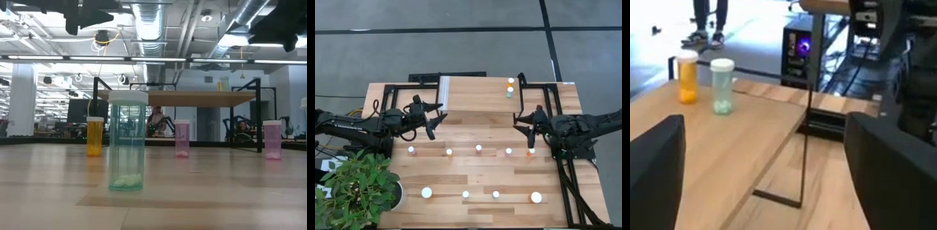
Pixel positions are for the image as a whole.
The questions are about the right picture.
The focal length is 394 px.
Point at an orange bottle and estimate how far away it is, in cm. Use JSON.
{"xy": [686, 75], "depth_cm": 47.1}
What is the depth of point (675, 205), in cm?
9.4
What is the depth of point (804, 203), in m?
0.53
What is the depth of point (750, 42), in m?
3.83
